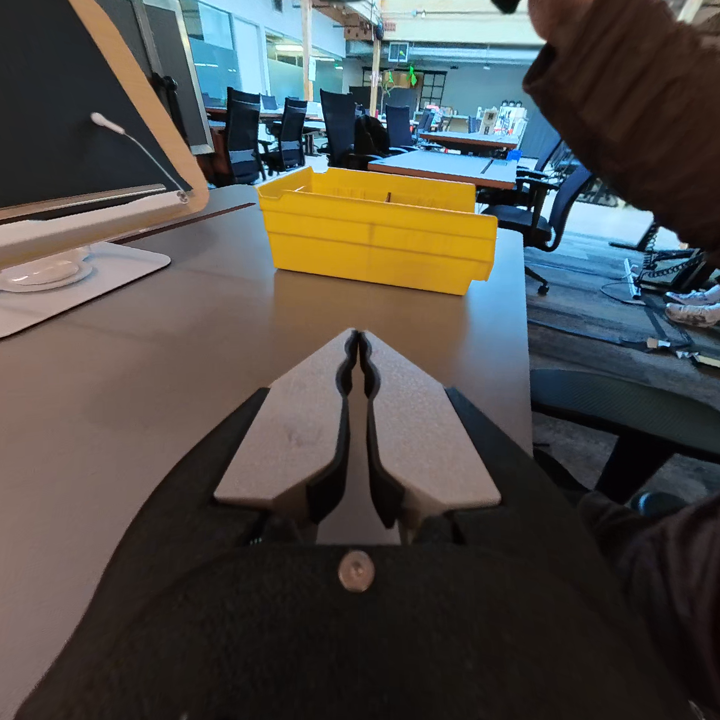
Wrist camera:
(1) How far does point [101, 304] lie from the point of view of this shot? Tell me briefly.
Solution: About 32.8 cm.
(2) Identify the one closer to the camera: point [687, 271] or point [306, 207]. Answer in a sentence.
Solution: Pretty sure it's point [306, 207].
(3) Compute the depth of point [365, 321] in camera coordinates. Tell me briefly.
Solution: 33.8 cm from the camera.
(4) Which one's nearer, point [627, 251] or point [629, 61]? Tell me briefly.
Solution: Looks like point [629, 61].
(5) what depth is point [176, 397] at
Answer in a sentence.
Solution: That's 23.4 cm.
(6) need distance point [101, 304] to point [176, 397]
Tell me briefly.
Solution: Approximately 19.0 cm.
